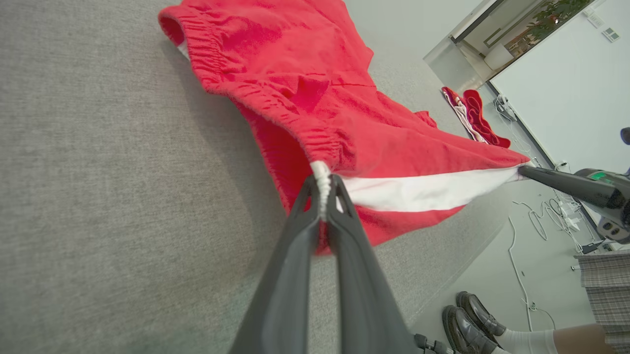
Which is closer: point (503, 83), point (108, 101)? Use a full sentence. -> Checking point (503, 83) against point (108, 101), the one with less depth is point (108, 101).
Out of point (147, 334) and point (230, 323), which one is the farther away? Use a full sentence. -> In terms of distance to the camera, between point (147, 334) and point (230, 323) the larger belongs to point (230, 323).
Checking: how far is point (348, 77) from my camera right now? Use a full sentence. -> From the viewpoint of this photo, point (348, 77) is 0.277 m away.
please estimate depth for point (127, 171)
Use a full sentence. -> The camera sees point (127, 171) at a depth of 0.125 m.
